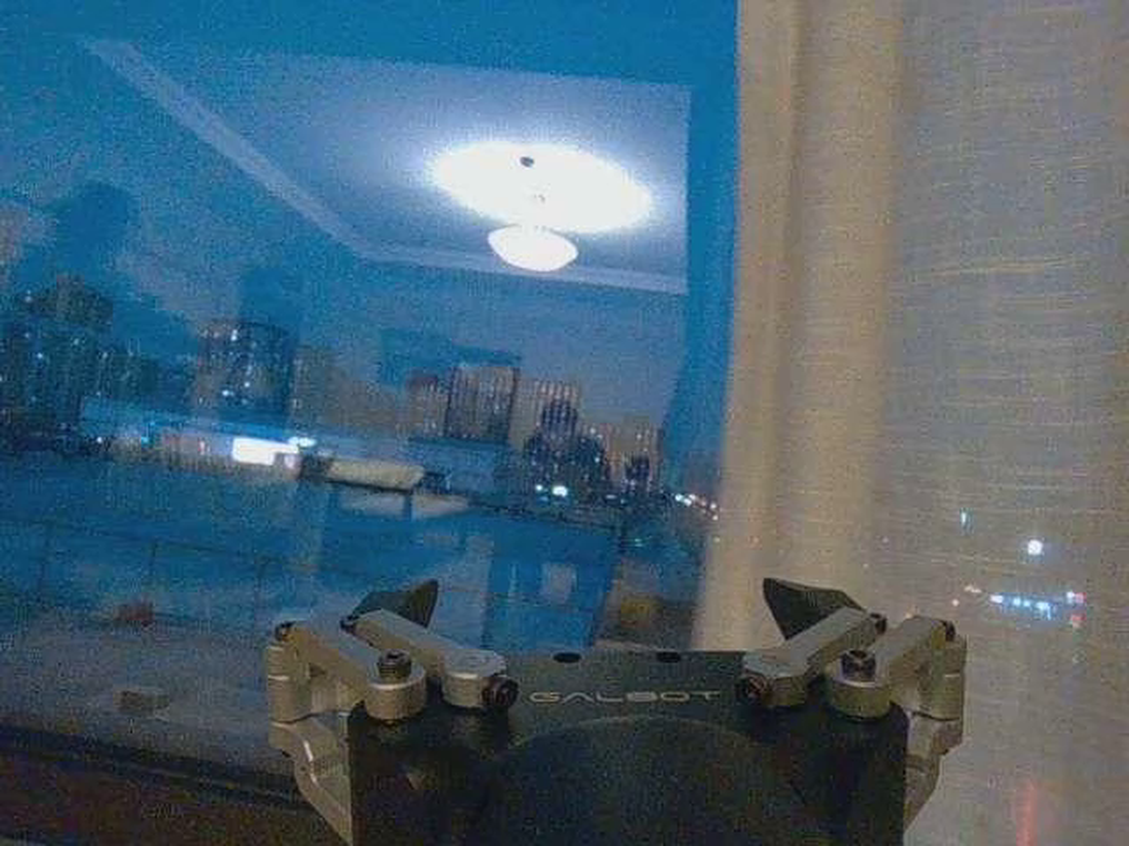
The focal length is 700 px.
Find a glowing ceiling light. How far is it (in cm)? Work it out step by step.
Position in the image: (531, 247)
Opposite edges: (488, 240), (573, 257)
Apparent size = sqrt((573 - 488)^2 + (257 - 240)^2) = 87 px
Physical size ≈ 7.0 cm
Distance from the camera = focal length * physical size / apparent size = 700 * 7.0 / 87 = 56.3 cm
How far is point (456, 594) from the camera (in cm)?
55.6
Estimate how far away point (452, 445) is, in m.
0.558
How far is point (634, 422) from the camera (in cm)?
54.8
